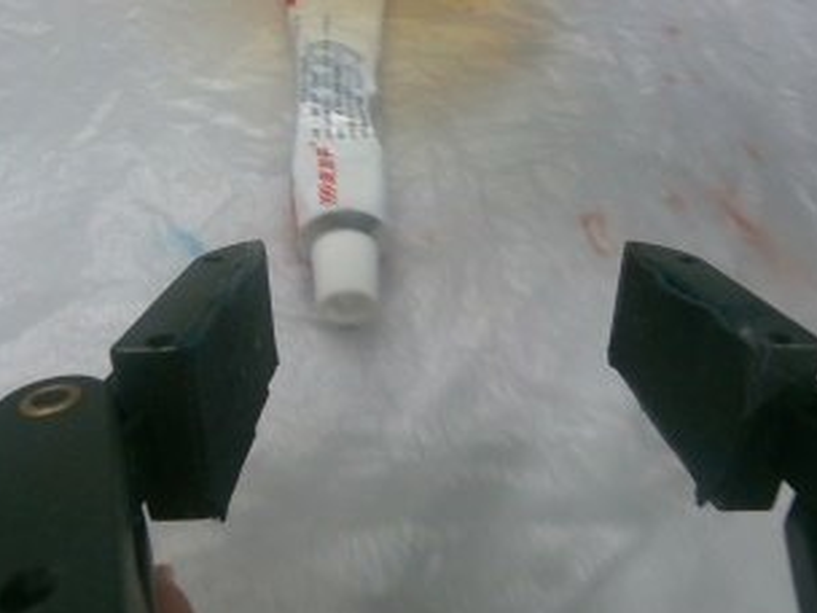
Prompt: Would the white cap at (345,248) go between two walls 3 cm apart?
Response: Yes

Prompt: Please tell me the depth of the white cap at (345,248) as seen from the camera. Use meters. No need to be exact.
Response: Around 0.13 m

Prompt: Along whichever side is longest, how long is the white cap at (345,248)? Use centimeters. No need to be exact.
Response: Around 2 cm

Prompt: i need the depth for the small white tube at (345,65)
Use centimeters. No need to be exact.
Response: Around 16 cm

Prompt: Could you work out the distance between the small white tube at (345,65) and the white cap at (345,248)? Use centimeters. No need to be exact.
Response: Around 6 cm

